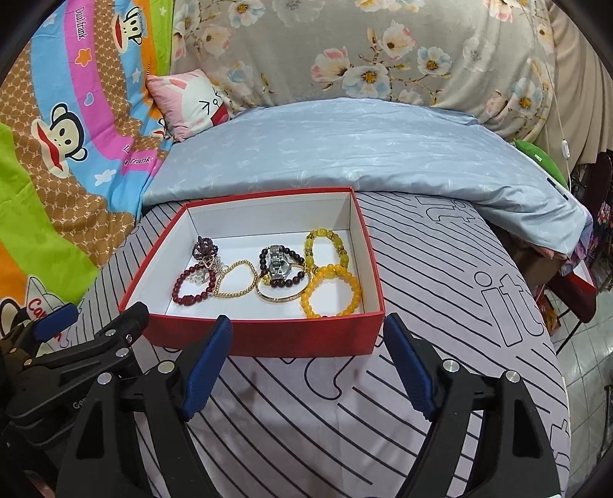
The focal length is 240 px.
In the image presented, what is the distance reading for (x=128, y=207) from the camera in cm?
40.5

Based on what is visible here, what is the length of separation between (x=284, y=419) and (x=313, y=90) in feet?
3.857

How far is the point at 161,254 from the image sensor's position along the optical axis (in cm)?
24.0

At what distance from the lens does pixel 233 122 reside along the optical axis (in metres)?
0.858

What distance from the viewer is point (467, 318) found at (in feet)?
0.648

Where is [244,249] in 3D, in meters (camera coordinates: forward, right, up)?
(0.308, -0.084, 0.011)

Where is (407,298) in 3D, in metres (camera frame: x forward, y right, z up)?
(0.228, 0.103, -0.042)

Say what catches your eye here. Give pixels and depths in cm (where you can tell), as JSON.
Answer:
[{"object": "silver watch", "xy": [279, 264], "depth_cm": 26.6}, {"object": "red box", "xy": [268, 337], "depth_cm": 16.7}, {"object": "dark red bead bracelet", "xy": [192, 287]}, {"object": "gold bead bracelet", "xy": [236, 280]}]

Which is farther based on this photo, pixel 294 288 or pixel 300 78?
pixel 300 78

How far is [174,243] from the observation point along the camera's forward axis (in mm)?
270

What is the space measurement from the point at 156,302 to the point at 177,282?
4.8cm

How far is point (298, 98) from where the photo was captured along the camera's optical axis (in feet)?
3.102

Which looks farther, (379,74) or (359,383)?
(379,74)

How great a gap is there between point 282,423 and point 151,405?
0.137 m

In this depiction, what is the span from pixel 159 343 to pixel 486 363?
325 millimetres

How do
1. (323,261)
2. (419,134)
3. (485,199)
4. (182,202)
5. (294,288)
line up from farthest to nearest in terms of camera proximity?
(419,134) > (182,202) > (485,199) > (323,261) > (294,288)

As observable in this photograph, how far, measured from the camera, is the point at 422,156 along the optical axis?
447 millimetres

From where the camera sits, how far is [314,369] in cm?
18.7
